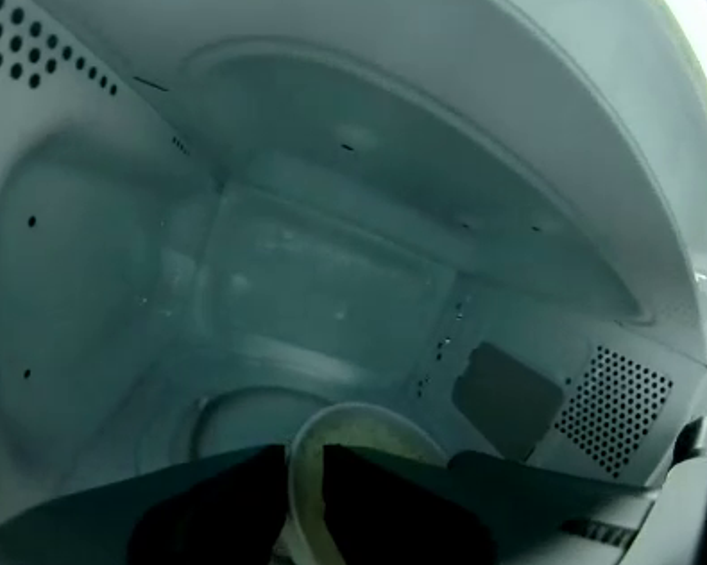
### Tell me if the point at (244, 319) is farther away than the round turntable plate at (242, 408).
yes

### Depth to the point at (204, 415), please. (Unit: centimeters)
16.7 cm

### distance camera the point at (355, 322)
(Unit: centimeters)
32.2 cm

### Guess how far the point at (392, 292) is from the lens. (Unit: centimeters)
32.3 cm

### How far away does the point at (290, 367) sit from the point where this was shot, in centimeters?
29.0 cm

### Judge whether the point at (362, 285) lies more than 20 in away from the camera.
no

